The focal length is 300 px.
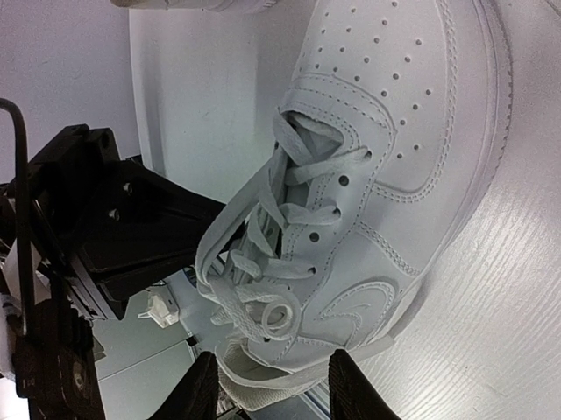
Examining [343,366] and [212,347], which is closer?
[343,366]

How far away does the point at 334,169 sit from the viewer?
0.10 m

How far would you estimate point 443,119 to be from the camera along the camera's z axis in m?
0.09

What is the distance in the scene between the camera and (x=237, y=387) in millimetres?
185

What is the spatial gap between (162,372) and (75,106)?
177.9 cm

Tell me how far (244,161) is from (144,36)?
13.64 inches

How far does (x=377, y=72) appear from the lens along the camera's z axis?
0.09m

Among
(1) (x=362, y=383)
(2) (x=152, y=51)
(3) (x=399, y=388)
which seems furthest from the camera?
(2) (x=152, y=51)

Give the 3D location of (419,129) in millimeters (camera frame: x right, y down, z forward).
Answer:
(50, -28, 93)

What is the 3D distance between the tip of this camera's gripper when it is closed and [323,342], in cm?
4.6

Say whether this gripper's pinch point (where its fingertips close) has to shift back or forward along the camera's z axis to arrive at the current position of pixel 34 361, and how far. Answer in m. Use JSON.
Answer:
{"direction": "back", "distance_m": 0.023}

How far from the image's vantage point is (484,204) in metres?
0.13

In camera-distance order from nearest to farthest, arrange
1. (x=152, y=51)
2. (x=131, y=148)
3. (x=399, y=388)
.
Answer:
1. (x=399, y=388)
2. (x=152, y=51)
3. (x=131, y=148)

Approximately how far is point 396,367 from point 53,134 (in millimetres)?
702

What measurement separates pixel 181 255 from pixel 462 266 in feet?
0.50

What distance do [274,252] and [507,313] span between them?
0.449ft

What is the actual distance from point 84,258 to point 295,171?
101 millimetres

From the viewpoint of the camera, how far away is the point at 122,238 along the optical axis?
121 mm

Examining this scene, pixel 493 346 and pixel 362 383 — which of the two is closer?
pixel 362 383

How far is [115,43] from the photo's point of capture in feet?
1.60

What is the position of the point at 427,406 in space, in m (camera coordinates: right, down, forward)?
(0.130, 0.166, 0.195)

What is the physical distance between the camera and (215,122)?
31.8 cm

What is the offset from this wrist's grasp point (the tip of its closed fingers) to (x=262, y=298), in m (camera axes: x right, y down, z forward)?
(-0.007, -0.014, 0.029)

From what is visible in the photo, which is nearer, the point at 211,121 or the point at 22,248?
the point at 22,248

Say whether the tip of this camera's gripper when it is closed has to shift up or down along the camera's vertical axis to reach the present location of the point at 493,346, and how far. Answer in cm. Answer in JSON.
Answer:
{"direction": "down", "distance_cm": 3.3}

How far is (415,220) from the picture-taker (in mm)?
111

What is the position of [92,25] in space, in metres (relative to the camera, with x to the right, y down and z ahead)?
(-0.355, -0.362, 0.439)
